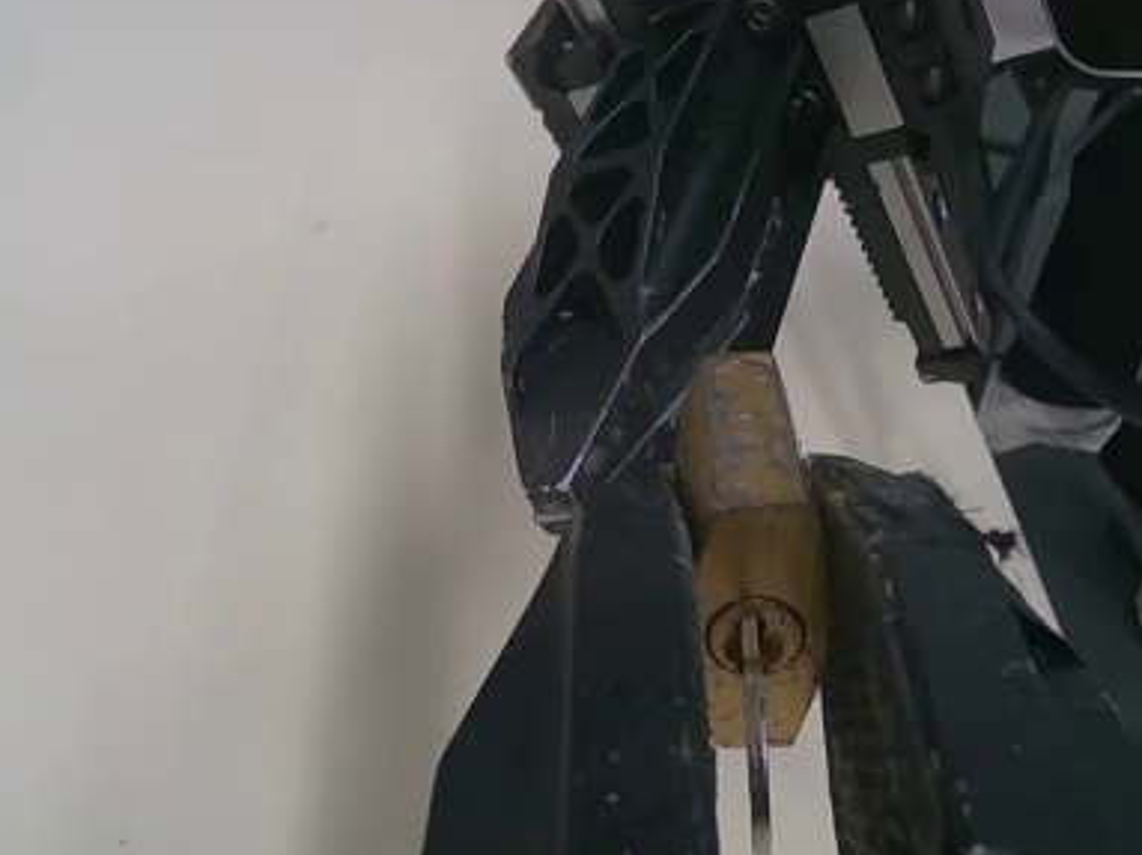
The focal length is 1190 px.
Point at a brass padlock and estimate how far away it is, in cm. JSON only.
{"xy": [755, 552], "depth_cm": 9.1}
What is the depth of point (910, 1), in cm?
14.1
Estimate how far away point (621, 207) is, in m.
0.13
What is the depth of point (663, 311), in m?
0.13
